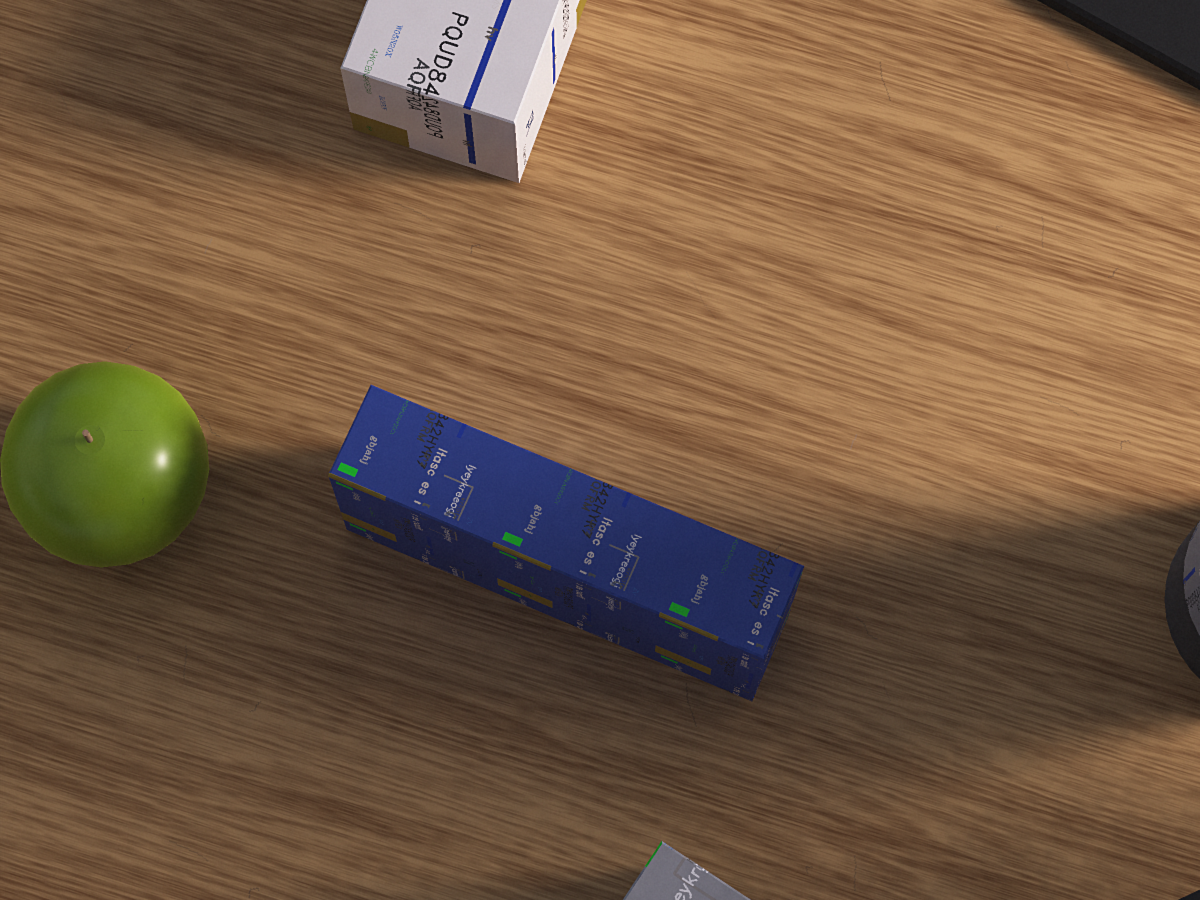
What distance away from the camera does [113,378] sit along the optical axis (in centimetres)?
115.9

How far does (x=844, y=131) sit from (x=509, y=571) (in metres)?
0.251

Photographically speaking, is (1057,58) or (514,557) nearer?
(514,557)

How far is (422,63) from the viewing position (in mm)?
1190

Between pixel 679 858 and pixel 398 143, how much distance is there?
33.8 cm

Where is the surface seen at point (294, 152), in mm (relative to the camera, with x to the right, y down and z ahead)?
(-128, -125, 1254)

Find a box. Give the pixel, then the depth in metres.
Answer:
[563, 542], 1.118 metres

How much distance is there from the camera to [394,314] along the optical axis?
1.235 meters

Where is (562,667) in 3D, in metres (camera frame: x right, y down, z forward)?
(-0.015, 0.087, 1.197)

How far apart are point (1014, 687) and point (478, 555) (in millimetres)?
225

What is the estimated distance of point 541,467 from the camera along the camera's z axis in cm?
112.5

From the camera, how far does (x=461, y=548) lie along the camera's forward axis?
1.149 meters

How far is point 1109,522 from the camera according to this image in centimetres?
121.4

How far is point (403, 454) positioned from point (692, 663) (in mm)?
145

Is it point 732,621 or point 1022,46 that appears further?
point 1022,46

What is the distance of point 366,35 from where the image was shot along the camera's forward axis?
1193mm

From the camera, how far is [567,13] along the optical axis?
4.025 ft

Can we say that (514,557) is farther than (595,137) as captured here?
No
